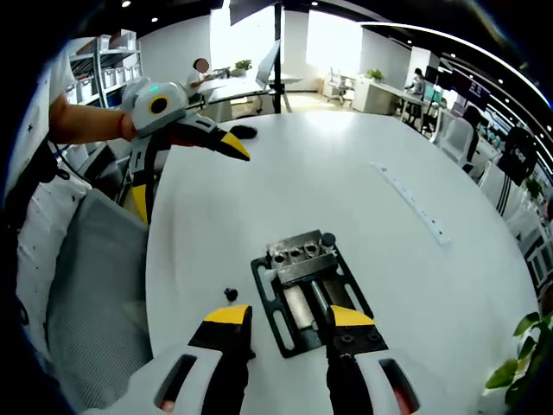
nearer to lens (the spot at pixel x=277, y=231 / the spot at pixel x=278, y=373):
The spot at pixel x=278, y=373
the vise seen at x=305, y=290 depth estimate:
22.1 centimeters
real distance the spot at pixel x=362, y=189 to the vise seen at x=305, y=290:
27.6 centimeters
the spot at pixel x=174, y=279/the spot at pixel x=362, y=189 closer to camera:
The spot at pixel x=174, y=279
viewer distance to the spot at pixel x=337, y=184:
39.6 centimeters
